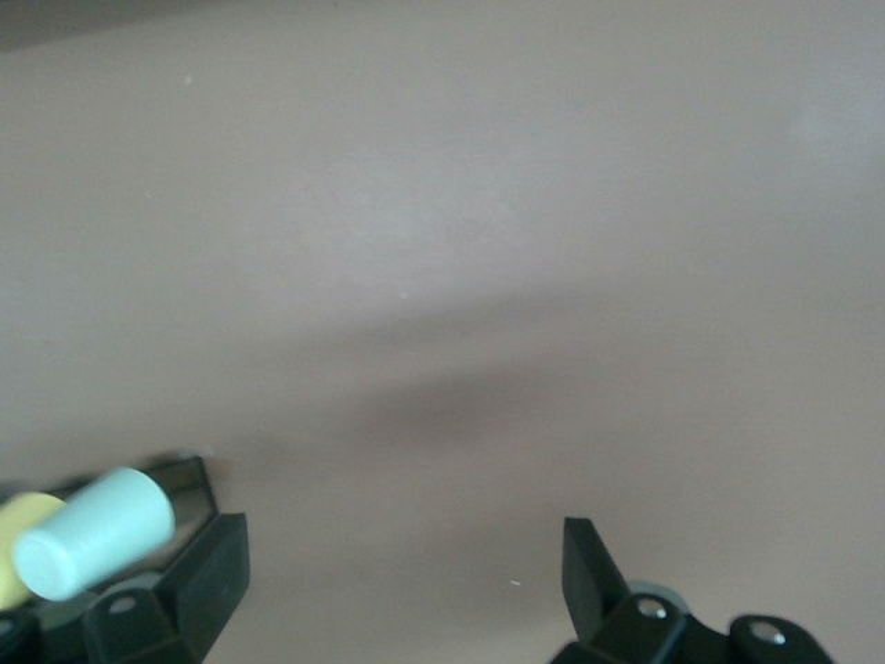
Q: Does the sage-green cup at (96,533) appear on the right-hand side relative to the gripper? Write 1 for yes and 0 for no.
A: 0
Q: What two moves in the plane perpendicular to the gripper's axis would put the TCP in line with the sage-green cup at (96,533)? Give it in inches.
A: left: 10 inches, then down: 4 inches
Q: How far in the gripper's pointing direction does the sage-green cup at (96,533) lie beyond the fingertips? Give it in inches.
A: 9 inches
